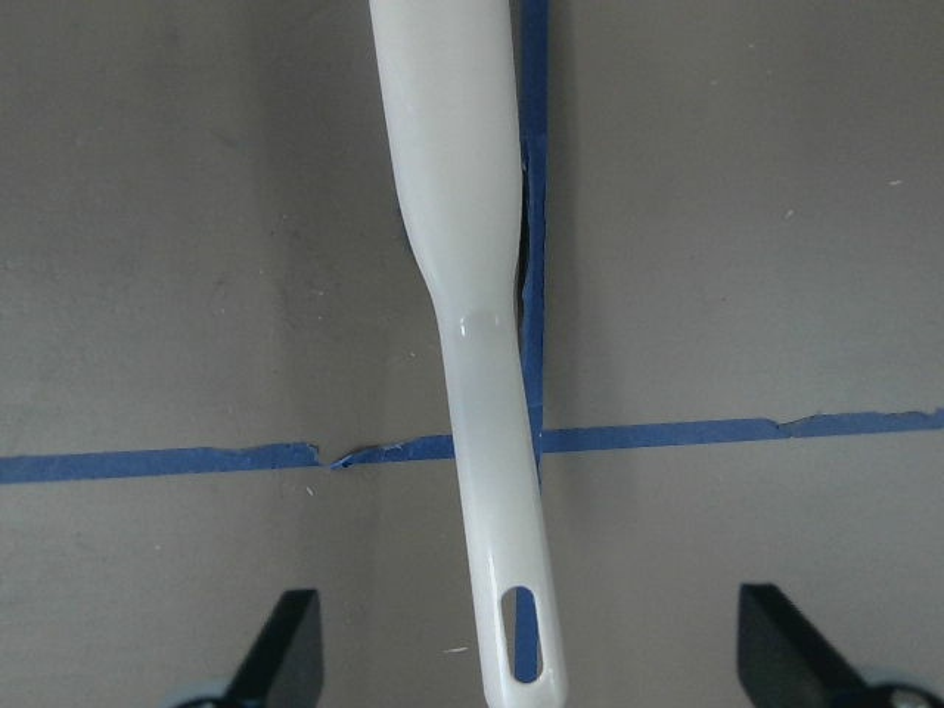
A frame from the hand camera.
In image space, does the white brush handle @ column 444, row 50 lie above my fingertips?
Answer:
Yes.
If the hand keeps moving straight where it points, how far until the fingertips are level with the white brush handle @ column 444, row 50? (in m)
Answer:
Still 0.041 metres.
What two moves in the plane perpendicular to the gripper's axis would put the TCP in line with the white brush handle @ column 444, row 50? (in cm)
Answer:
To line the gripper up with the white brush handle @ column 444, row 50 in its own frame, it should move 2.1 centimetres to the left and 13.9 centimetres up.
